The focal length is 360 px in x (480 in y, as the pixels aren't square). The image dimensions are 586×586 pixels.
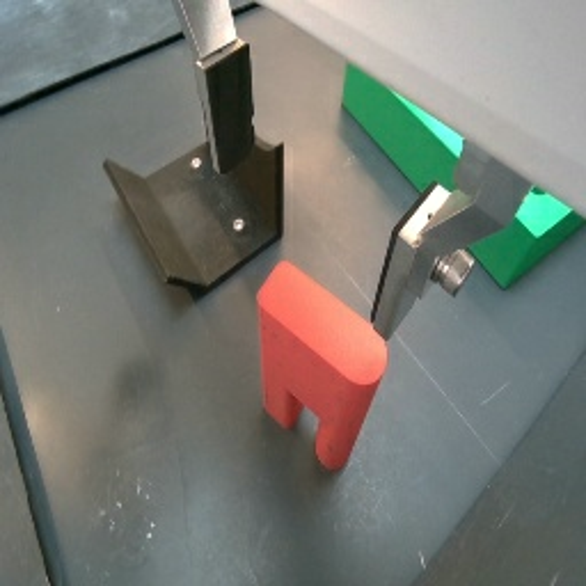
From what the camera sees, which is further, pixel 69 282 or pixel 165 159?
pixel 165 159

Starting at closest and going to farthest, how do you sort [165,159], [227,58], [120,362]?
[227,58] < [120,362] < [165,159]

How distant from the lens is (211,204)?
326 mm

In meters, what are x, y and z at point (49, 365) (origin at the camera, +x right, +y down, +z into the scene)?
(-0.176, 0.040, 0.263)

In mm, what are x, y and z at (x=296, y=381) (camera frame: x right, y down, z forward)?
(5, 35, 189)

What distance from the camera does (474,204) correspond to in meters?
0.092

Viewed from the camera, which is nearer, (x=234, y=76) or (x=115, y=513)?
(x=234, y=76)

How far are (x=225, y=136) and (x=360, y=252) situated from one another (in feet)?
0.572

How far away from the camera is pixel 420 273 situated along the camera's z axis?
0.380ft

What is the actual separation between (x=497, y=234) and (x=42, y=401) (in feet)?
1.168

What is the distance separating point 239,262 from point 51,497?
0.579 feet

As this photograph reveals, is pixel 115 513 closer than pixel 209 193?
Yes

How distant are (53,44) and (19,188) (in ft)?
0.496

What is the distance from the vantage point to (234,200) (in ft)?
1.076

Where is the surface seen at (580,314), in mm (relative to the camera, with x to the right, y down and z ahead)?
(239, 13, 287)

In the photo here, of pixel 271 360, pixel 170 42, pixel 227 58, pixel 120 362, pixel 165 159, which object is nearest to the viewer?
pixel 227 58

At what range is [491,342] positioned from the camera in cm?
27.6

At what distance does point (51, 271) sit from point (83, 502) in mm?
155

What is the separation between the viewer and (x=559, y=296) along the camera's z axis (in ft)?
0.968

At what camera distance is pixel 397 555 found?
0.212 metres

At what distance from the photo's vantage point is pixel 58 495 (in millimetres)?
224

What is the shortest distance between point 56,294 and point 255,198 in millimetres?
176

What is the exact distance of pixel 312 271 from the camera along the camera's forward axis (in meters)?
0.304
